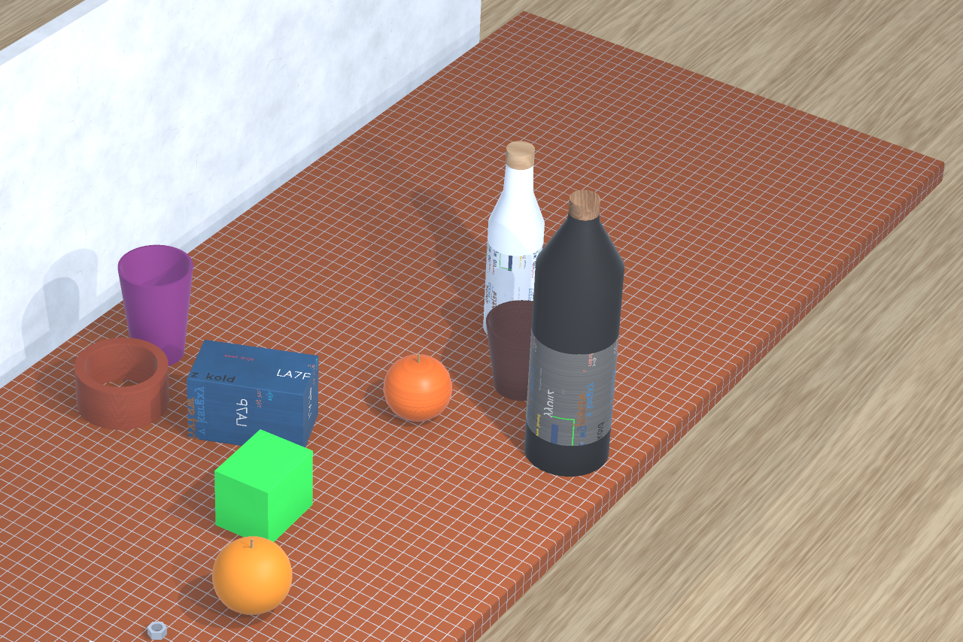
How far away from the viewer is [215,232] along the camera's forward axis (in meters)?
3.336

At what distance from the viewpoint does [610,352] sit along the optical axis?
279.1 cm

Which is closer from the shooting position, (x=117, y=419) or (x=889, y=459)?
(x=117, y=419)

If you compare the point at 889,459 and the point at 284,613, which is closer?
the point at 284,613

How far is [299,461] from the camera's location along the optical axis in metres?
2.753

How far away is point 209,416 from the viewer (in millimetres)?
2866

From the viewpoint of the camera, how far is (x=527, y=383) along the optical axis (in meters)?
2.945

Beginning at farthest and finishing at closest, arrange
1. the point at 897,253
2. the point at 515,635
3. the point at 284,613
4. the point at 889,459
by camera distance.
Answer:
the point at 897,253 → the point at 889,459 → the point at 515,635 → the point at 284,613

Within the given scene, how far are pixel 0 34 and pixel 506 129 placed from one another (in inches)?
64.31

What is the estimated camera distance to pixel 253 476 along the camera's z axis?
2.730 metres

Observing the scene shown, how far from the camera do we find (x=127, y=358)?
9.672 ft

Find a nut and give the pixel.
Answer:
(156, 627)

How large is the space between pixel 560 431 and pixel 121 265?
502 millimetres

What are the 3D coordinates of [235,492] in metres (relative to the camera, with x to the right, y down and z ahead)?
(-0.240, 0.167, 2.736)

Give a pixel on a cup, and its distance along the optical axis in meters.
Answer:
(157,296), 2.918 meters

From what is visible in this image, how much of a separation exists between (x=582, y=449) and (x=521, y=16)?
948 mm

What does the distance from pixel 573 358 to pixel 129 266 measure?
510 mm

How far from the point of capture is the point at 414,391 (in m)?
2.884

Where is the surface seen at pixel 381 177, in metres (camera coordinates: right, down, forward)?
(-0.118, -0.169, 3.304)
